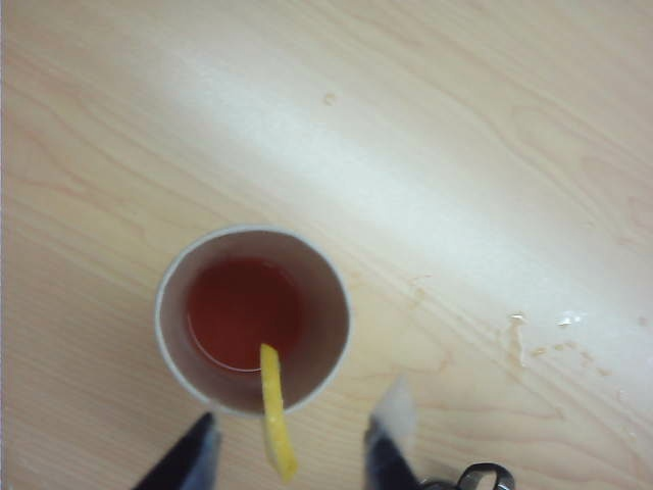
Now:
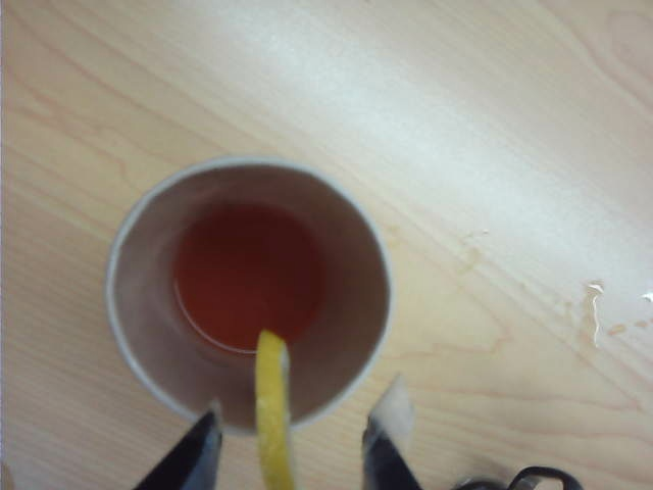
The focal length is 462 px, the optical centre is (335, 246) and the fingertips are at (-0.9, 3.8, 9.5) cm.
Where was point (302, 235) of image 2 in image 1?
[284, 281]
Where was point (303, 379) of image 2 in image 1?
[286, 383]
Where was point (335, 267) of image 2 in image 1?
[310, 305]
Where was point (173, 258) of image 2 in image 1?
[187, 299]
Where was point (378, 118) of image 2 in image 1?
[340, 190]
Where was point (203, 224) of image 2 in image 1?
[210, 271]
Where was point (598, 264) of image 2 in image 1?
[519, 299]
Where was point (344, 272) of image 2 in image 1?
[317, 307]
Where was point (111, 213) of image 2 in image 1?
[132, 267]
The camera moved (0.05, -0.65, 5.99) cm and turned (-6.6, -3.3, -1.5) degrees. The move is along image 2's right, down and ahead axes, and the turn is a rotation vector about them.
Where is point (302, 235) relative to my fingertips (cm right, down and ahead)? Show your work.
In image 1: (284, 281)
Lens distortion: small
Corrected for the turn = (284, 281) rotated by (6.6, 3.3, 1.5) degrees = (311, 227)
Disparity in x = 311 − 302 = 9 px, too small to triangulate
Estimated depth ≈ 19.4 cm
Right of the camera = (x − centre x) × depth / focal length = (302 − 335) × 19.4 / 462 = -1.4 cm
Down from the camera = (y − centre y) × depth / focal length = (235 − 246) × 19.4 / 462 = -0.5 cm
From the fingertips = (right, down, depth) − fingertips = (-1.4, -0.5, 19.4) − (-0.9, 3.8, 9.5) = (-0.5, -4.3, 9.9) cm
Between the fingers? no
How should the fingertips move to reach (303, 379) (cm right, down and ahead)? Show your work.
In image 1: (286, 383)
Lens distortion: small
Corrected for the turn = (286, 383) rotated by (6.6, 3.3, 1.5) degrees = (311, 325)
Disparity in y = 325 − 379 = -54 px
Pixels from centre = 325 − 246 = 79 px
Depth = (focal length × move down − pixels from centre × move ahead) / disparity = (462 × (-0.65) − 79 × 5.99) / (-54) = (-300.3 − 473.21) / (-54) = -773.51 / (-54) = 14.3 cm
Right of the camera = (x − centre x) × depth / focal length = (303 − 335) × 14.3 / 462 = -1.0 cm
Down from the camera = (y − centre y) × depth / focal length = (379 − 246) × 14.3 / 462 = 4.1 cm
From the fingertips = (right, down, depth) − fingertips = (-1.0, 4.1, 14.3) − (-0.9, 3.8, 9.5) = (-0.1, 0.3, 4.8) cm
Between the fingers? no
